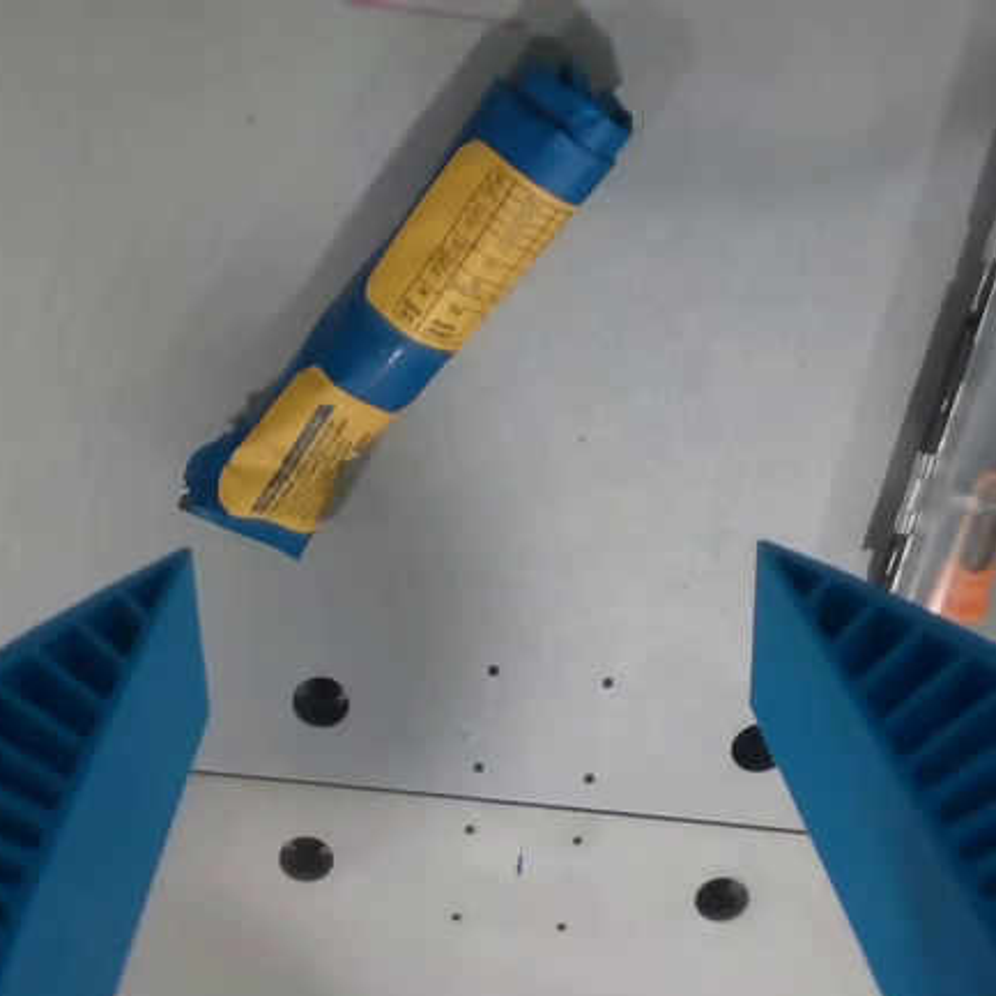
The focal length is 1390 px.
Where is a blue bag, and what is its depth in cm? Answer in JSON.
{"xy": [412, 304], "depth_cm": 34.9}
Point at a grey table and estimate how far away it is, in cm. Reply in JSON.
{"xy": [21, 277], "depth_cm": 37.8}
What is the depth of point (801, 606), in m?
0.135
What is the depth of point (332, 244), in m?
0.376
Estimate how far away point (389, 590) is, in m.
0.424
